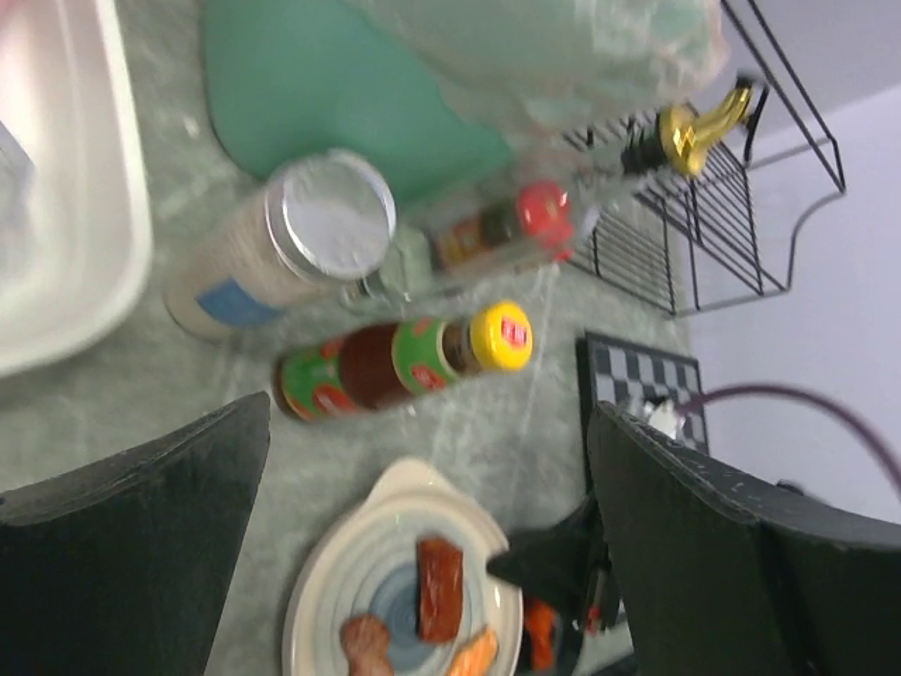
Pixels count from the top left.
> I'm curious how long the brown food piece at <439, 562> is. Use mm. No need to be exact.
71 mm
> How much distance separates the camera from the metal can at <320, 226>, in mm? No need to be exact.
239 mm
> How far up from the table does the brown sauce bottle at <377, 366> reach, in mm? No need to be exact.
191 mm
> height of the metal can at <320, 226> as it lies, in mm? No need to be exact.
151 mm
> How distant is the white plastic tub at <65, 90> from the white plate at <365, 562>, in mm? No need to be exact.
328 mm
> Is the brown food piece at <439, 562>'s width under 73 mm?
yep
